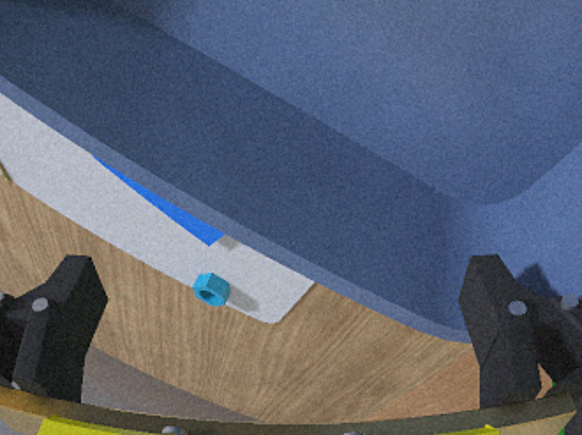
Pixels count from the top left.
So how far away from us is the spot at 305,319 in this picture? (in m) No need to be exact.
Looks like 0.27 metres.

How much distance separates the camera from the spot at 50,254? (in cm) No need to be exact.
34 centimetres.

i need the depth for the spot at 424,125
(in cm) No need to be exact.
I'd estimate 15 centimetres.

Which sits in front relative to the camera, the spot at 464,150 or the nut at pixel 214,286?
Closer: the spot at 464,150

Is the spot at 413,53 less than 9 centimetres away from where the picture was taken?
nope

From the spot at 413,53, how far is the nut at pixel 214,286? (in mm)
It comes to 179 millimetres.

